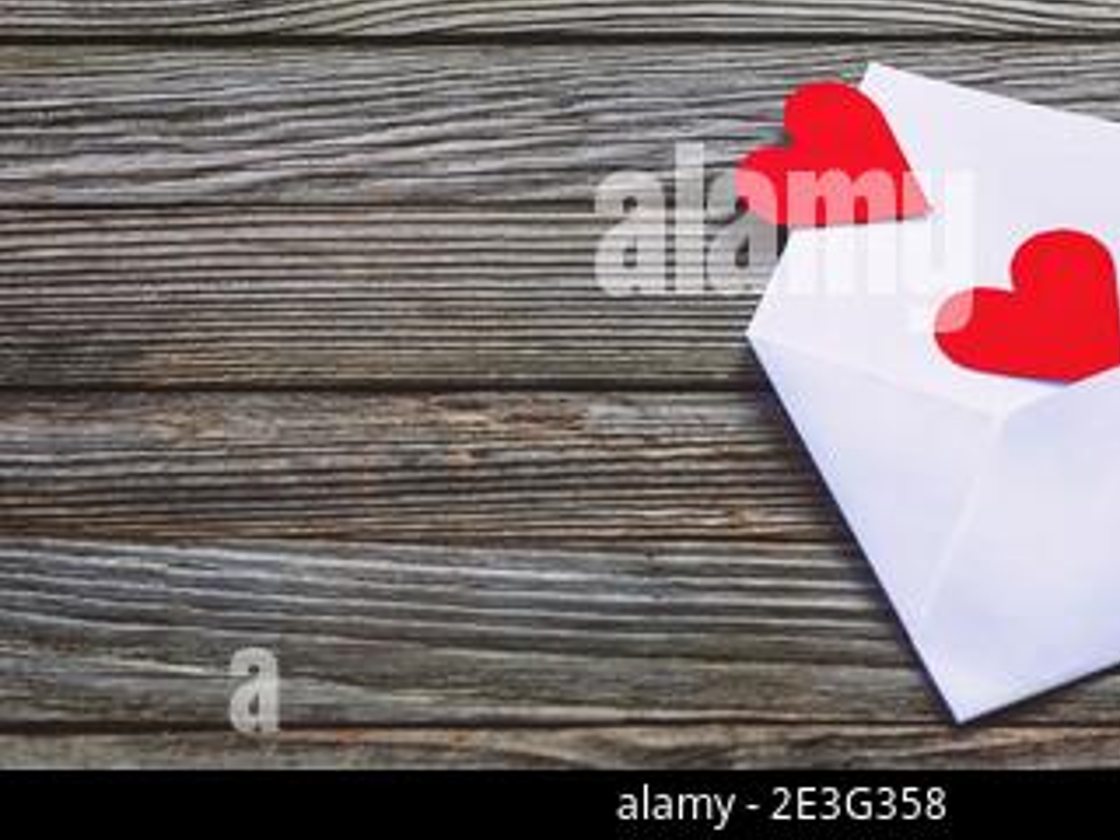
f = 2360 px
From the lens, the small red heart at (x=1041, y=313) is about 66.3 centimetres away.
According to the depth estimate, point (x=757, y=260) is 68.8 centimetres from the camera.
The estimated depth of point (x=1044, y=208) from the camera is 68.5 centimetres.
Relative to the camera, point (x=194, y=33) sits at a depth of 71.7 centimetres.
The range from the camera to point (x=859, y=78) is 71.0 centimetres.
